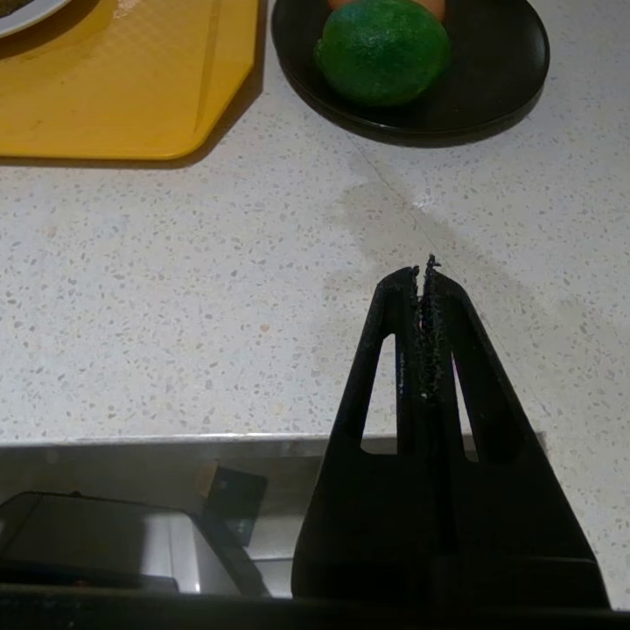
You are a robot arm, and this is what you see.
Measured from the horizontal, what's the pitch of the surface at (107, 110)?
2°

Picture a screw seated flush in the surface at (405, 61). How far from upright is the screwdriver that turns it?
60°

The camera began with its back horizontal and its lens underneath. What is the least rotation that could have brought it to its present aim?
26°

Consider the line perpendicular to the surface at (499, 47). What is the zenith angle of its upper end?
14°

